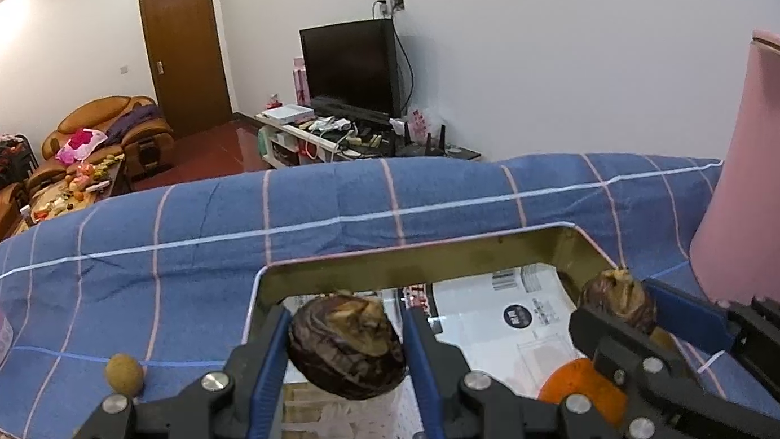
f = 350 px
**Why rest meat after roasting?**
Resting helps the meat keep its juices when it is cut.

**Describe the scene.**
A gripper holds a dark, wrinkled fruit over an open rectangular tin on a blue striped cloth. Another dark fruit and an orange round item are at the right, and a small brown round item lies on the cloth at the left. Behind is a room with a television on a low stand, a brown sofa and a wooden door.

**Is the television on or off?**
It looks off

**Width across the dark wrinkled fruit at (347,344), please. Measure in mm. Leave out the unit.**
33

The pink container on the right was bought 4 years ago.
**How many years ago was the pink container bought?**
The pink container was bought 4 years ago.

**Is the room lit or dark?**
Lit

